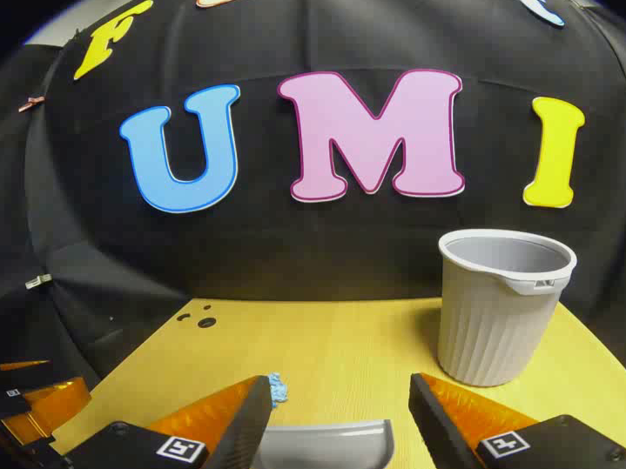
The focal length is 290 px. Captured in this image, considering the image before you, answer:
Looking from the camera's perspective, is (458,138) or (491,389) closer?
(491,389)

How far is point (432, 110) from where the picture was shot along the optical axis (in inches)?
18.96

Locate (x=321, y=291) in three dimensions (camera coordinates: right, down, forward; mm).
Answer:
(21, 163, 695)

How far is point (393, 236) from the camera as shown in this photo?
608 mm

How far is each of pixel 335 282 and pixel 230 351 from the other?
0.316 m

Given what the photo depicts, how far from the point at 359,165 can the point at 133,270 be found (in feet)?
2.378

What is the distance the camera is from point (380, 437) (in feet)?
0.910

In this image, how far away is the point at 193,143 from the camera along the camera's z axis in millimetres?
572

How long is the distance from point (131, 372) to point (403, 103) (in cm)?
87.5

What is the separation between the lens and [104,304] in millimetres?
670

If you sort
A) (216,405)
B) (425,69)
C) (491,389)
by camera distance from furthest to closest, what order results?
(425,69)
(491,389)
(216,405)

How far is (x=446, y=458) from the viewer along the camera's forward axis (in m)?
0.059

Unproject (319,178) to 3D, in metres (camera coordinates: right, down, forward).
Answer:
(0.012, -0.134, 0.576)

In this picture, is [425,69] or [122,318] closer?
[425,69]

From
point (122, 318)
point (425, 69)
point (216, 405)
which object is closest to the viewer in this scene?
point (216, 405)

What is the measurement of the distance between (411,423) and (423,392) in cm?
31.5

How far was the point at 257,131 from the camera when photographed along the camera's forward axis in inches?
21.94

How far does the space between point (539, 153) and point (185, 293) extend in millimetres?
1041

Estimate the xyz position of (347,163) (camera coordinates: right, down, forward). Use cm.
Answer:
(7.0, -16.8, 55.6)

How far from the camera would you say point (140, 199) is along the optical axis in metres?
0.644

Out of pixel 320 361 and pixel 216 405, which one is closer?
pixel 216 405

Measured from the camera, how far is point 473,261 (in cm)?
45.3

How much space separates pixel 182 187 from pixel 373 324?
1.908ft
